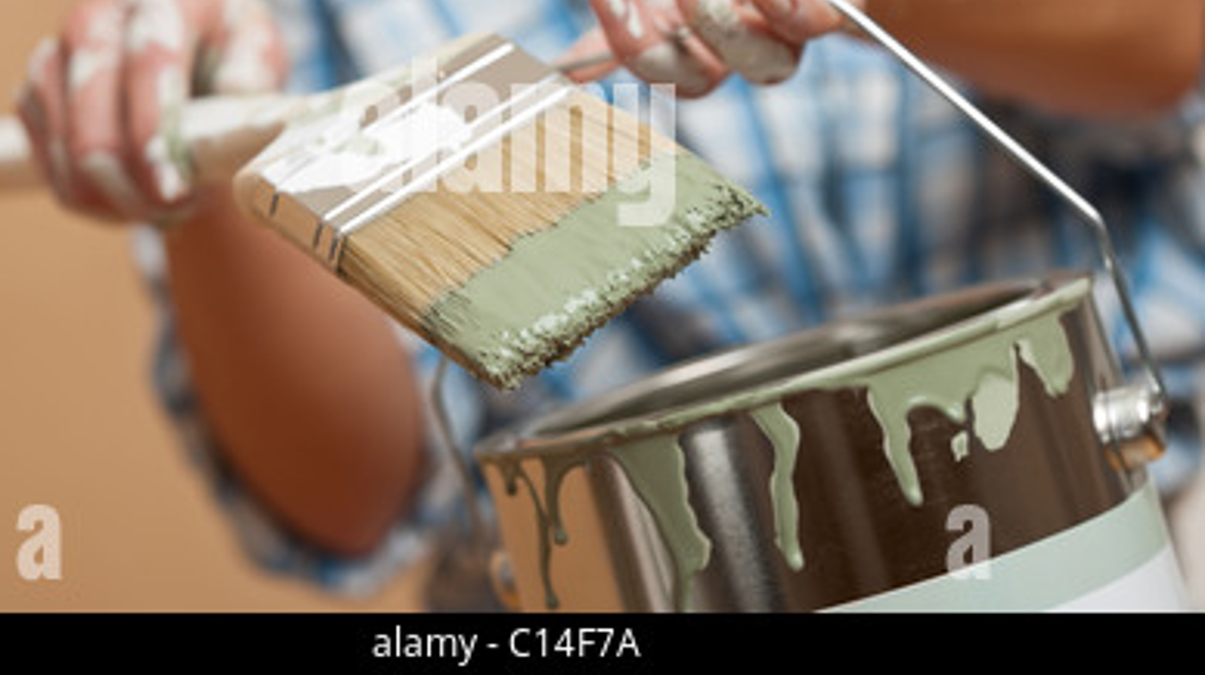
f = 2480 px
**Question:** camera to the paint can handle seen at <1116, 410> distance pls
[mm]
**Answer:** 605 millimeters

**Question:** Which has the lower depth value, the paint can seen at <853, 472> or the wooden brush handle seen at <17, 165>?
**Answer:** the paint can

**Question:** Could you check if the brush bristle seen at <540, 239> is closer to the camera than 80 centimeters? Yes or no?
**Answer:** yes

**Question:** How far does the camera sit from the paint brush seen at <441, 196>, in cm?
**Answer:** 61.5 centimeters

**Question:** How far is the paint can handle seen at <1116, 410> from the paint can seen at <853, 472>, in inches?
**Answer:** 3.0 inches

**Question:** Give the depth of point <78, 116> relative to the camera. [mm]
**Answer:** 745 millimeters

